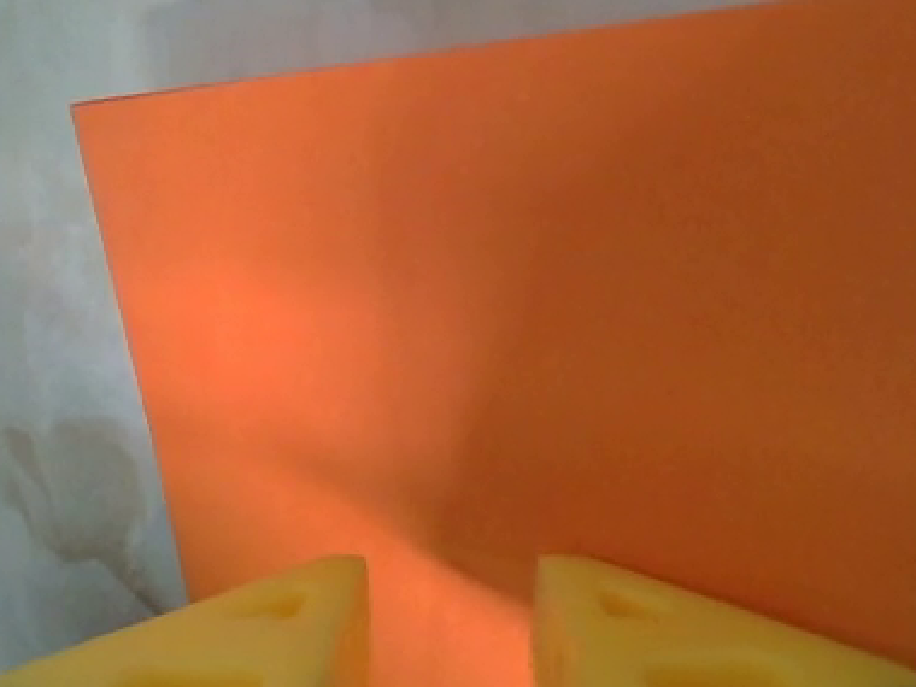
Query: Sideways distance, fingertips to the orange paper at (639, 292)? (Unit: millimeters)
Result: 15 to the right
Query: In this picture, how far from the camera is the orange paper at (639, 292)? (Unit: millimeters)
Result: 81
